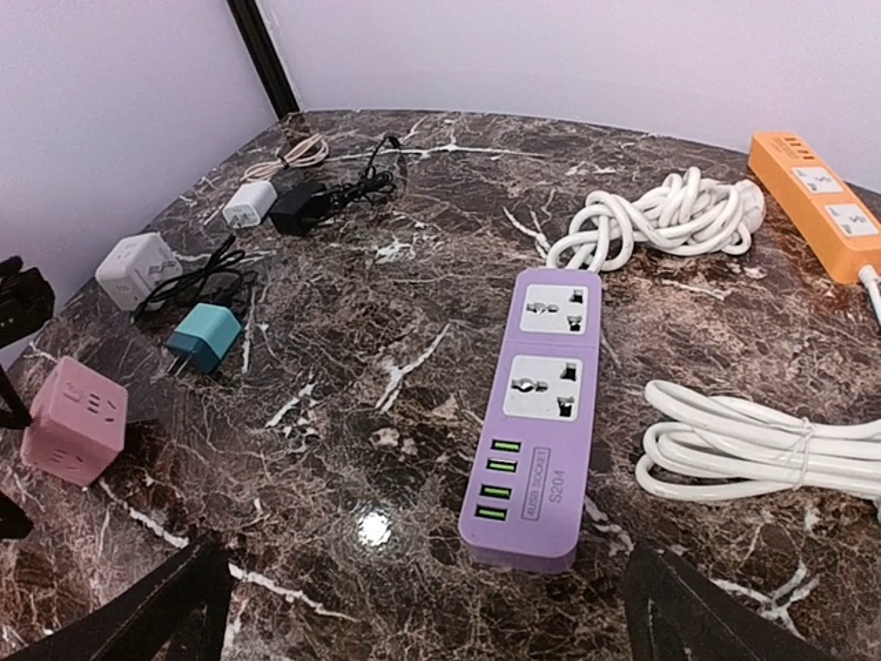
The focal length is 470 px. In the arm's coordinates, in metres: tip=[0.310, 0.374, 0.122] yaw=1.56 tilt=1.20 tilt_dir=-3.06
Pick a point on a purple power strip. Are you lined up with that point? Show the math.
Purple power strip: pixel (525, 496)
Where the gripper would land if lowered vertically: (489, 627)
Gap right in the picture: about 0.020 m
Gap up in the picture: about 0.048 m
Picture right, in the arm's axes = (cos(yaw), sin(yaw)) = (cos(1.56), sin(1.56)) = (0.011, 1.000)
Picture up, in the arm's axes = (-sin(yaw), cos(yaw)) = (-1.000, 0.011)
Move = gap right * picture right + gap up * picture up = 0.020 * (0.011, 1.000) + 0.048 * (-1.000, 0.011) = (-0.048, 0.021) m
Goal = tip + move = (0.310, 0.374) + (-0.048, 0.021) = (0.262, 0.395) m
Length of the move = sqrt((-0.048)^2 + 0.021^2) = 0.052 m
Lined up (within 0.02 m)? 0.052 >= 0.02, so no
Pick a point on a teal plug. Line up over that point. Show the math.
Teal plug: pixel (203, 338)
Where the gripper would land if lowered vertically: (489, 627)
Gap right in the picture: about -0.182 m
Gap up in the picture: about 0.179 m
Picture right, in the arm's axes = (cos(yaw), sin(yaw)) = (cos(1.56), sin(1.56)) = (0.011, 1.000)
Picture up, in the arm's axes = (-sin(yaw), cos(yaw)) = (-1.000, 0.011)
Move = gap right * picture right + gap up * picture up = -0.182 * (0.011, 1.000) + 0.179 * (-1.000, 0.011) = (-0.181, -0.180) m
Goal = tip + move = (0.310, 0.374) + (-0.181, -0.180) = (0.129, 0.194) m
Length of the move = sqrt((-0.181)^2 + (-0.180)^2) = 0.255 m
Lined up already (within 0.02 m)? 0.255 >= 0.02, so no
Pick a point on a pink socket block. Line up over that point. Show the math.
Pink socket block: pixel (75, 437)
Where the gripper would land if lowered vertically: (489, 627)
Gap right in the picture: about -0.247 m
Gap up in the picture: about 0.087 m
Picture right, in the arm's axes = (cos(yaw), sin(yaw)) = (cos(1.56), sin(1.56)) = (0.011, 1.000)
Picture up, in the arm's axes = (-sin(yaw), cos(yaw)) = (-1.000, 0.011)
Move = gap right * picture right + gap up * picture up = -0.247 * (0.011, 1.000) + 0.087 * (-1.000, 0.011) = (-0.090, -0.246) m
Goal = tip + move = (0.310, 0.374) + (-0.090, -0.246) = (0.220, 0.128) m
Length of the move = sqrt((-0.090)^2 + (-0.246)^2) = 0.262 m
Lined up already (within 0.02 m)? 0.262 >= 0.02, so no
